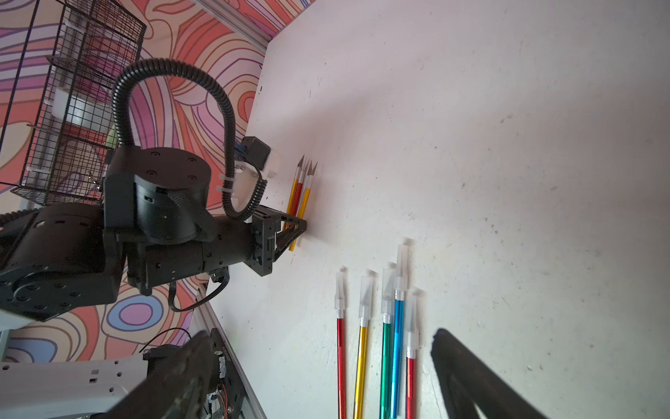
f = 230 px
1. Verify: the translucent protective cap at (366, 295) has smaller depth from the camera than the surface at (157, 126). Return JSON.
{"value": true}
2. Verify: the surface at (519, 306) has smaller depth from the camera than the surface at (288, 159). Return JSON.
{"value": true}
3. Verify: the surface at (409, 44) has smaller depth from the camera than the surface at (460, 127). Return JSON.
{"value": false}
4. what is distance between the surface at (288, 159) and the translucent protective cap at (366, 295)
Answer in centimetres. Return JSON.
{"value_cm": 29.5}
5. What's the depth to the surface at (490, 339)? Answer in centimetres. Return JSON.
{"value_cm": 17.1}
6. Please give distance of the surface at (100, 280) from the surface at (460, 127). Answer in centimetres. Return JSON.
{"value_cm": 33.8}
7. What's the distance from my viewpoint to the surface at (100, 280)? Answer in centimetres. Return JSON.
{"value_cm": 19.5}
